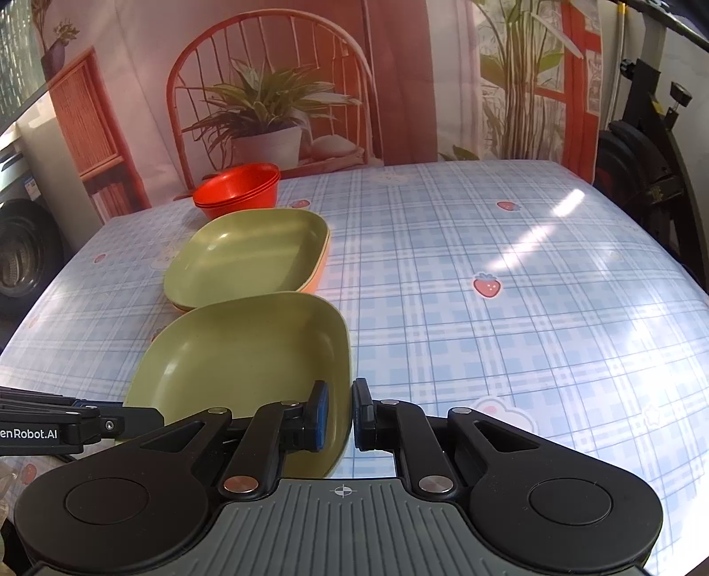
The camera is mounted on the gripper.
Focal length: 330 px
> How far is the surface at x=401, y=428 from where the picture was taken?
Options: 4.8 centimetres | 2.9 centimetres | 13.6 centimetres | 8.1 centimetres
8.1 centimetres
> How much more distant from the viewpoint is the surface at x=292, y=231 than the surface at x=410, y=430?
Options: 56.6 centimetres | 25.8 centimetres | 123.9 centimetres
25.8 centimetres
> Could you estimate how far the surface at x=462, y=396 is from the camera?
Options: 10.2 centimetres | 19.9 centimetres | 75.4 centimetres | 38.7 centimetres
19.9 centimetres
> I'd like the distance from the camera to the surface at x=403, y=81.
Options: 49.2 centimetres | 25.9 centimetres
49.2 centimetres
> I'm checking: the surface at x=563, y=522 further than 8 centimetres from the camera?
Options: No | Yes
No
